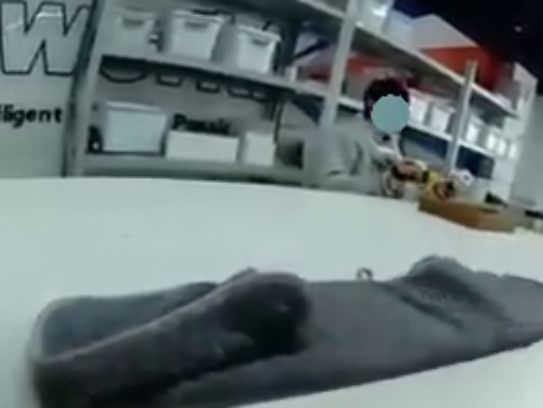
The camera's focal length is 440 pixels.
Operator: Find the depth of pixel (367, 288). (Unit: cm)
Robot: In this image, the depth of pixel (367, 288) is roughly 45.7 centimetres.
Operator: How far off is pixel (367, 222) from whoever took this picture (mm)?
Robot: Pixel (367, 222) sits 988 millimetres from the camera.
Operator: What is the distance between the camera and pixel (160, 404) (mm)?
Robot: The z-distance from the camera to pixel (160, 404) is 214 millimetres.
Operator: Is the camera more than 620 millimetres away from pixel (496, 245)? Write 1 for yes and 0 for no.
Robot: 1
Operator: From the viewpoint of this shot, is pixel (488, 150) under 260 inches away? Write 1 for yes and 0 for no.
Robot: 1
